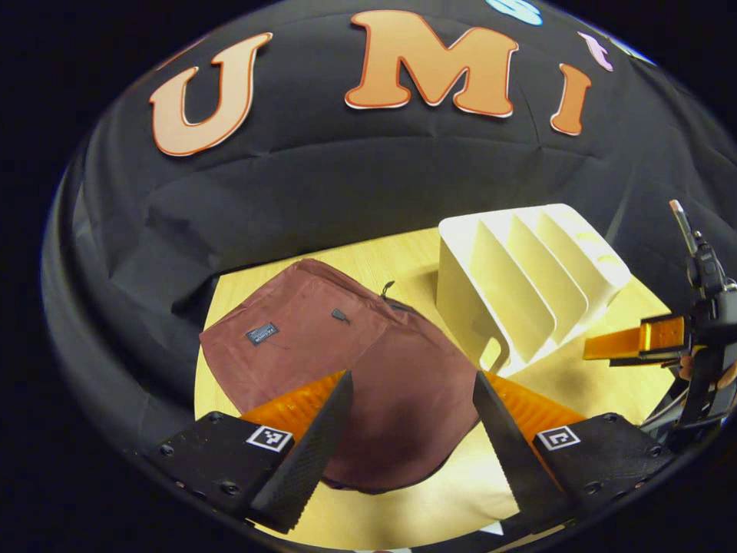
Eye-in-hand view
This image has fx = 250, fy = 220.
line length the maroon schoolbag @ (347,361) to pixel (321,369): 42 mm
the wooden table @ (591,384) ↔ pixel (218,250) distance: 879 mm
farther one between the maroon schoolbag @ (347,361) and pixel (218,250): pixel (218,250)
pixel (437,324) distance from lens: 462 mm
